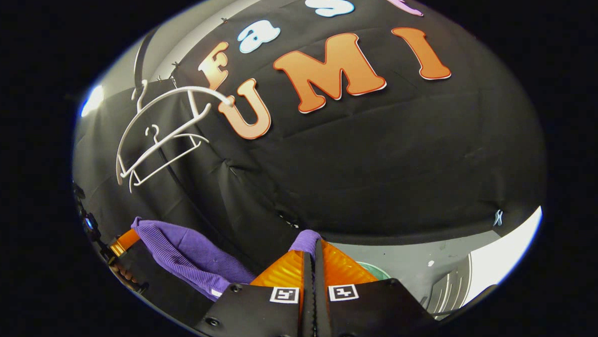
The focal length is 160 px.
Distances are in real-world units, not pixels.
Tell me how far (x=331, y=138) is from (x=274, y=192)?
0.613m

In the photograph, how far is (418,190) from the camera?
66.6 centimetres

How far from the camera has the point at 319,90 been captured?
23.03 inches

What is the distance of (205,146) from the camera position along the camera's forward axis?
39.52 inches

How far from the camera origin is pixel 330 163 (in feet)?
2.562

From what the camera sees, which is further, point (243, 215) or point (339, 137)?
point (243, 215)

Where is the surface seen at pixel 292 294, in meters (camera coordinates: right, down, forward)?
(-0.005, 0.073, 0.058)

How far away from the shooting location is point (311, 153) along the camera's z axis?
2.571ft

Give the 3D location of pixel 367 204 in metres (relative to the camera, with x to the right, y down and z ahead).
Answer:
(0.401, 0.238, 0.852)

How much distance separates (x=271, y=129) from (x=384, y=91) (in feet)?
1.886

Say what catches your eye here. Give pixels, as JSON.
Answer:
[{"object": "hanging cloth", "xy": [191, 260]}]

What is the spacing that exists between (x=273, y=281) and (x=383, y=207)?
92.8 cm

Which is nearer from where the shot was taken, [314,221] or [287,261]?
[287,261]

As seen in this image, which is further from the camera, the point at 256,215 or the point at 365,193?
the point at 256,215

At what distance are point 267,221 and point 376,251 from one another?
0.988 metres

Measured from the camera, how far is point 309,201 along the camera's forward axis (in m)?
1.002

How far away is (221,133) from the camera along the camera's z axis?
0.955 metres

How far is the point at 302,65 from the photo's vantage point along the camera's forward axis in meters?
0.545
